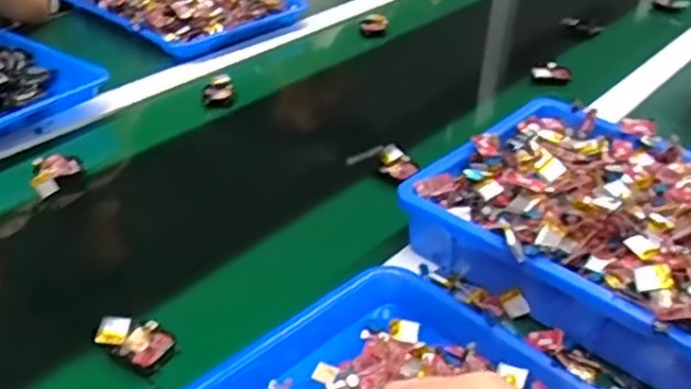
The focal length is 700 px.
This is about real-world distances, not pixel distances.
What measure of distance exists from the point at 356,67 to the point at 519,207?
101.0 centimetres

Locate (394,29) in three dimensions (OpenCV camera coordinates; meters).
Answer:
(0.098, -0.331, 1.407)

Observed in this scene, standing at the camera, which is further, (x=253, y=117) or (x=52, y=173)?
(x=253, y=117)

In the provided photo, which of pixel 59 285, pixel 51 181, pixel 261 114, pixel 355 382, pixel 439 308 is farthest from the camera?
pixel 261 114

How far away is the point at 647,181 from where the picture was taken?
58.6 cm

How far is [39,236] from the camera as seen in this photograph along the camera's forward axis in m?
1.442

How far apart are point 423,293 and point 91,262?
3.826 ft

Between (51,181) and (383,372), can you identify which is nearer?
(383,372)

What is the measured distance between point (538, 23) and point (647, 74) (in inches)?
10.27

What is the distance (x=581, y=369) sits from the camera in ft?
1.630

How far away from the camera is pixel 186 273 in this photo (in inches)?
66.57

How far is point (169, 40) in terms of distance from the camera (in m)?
0.916

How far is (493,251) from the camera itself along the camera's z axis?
1.722 ft

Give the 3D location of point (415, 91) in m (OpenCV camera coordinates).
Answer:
(0.150, -0.222, 1.510)

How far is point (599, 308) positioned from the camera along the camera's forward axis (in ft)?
1.580

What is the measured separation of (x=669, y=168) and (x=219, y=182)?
3.987 ft

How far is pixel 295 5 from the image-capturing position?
0.995 meters

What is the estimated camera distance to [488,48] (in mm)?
1464

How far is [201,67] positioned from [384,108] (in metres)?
0.717

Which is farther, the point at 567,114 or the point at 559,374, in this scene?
the point at 567,114

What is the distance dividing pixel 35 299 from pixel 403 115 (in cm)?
87.5

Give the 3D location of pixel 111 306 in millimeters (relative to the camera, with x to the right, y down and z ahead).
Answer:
(-525, 251, 1552)

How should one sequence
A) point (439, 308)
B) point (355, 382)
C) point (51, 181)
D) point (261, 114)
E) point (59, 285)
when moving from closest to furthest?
1. point (355, 382)
2. point (439, 308)
3. point (51, 181)
4. point (59, 285)
5. point (261, 114)
